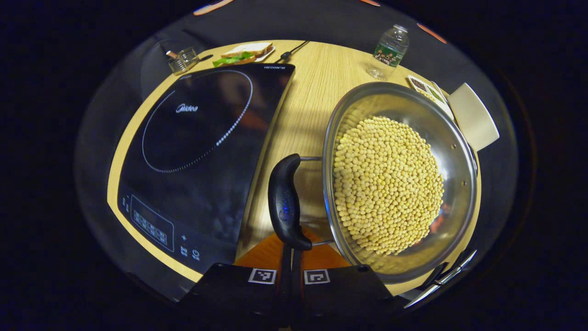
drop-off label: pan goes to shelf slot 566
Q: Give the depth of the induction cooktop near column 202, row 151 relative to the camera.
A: about 0.149 m
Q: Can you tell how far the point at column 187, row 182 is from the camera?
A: about 0.138 m
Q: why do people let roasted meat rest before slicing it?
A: resting helps the meat hold on to its juices when it's cut.
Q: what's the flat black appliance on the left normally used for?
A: heating pots and pans
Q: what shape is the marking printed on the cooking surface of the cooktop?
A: it's a circle, though the lens makes it look like a stretched oval.
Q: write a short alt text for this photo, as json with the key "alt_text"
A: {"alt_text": "fisheye view of a wooden table with a black cooktop beside a metal pan full of pale yellow beans"}
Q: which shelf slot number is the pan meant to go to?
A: the pan is meant to go to shelf slot 566.
